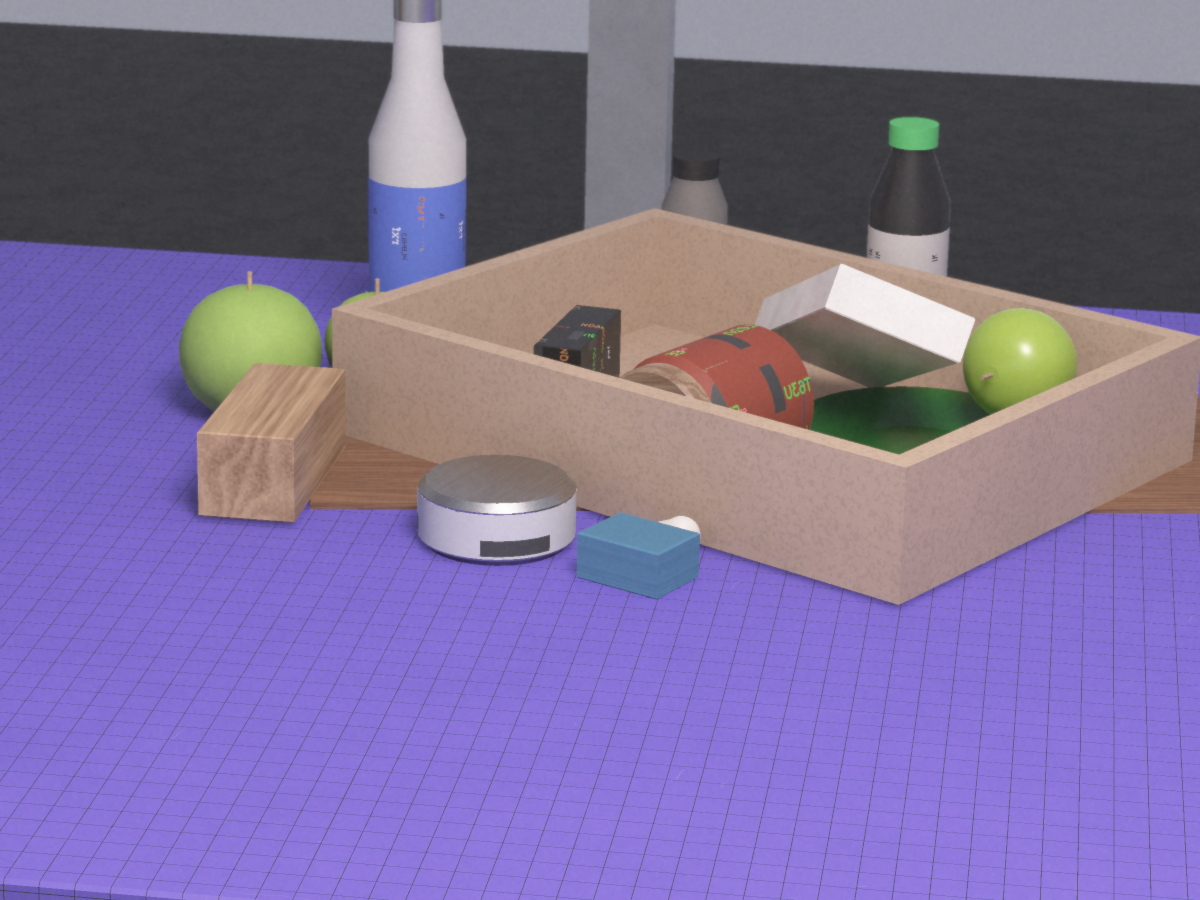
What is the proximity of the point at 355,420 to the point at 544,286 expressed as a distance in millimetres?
179

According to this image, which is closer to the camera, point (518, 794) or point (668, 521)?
point (518, 794)

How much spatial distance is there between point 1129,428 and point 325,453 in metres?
0.45

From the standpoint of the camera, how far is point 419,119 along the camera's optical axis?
205.5 cm

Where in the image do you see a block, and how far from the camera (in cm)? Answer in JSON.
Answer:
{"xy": [638, 555], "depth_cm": 174.3}

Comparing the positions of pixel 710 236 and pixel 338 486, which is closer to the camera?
pixel 338 486

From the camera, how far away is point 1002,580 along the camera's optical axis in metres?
1.78

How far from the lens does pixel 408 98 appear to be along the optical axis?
205.5cm

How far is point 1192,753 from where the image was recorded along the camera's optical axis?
1.58 metres

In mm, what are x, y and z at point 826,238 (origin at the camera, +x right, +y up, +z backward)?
(358, 335, -5347)

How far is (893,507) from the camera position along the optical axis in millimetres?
1725

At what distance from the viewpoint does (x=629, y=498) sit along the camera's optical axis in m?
1.84

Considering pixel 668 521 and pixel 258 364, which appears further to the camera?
pixel 258 364

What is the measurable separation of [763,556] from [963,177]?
4002 millimetres

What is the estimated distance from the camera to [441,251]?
81.92 inches

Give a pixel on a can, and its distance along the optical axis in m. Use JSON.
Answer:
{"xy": [496, 510], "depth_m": 1.772}

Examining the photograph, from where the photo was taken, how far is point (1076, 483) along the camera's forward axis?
1.86 metres

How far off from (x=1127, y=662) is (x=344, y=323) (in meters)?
0.52

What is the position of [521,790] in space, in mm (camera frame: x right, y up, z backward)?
(-35, -154, -1526)
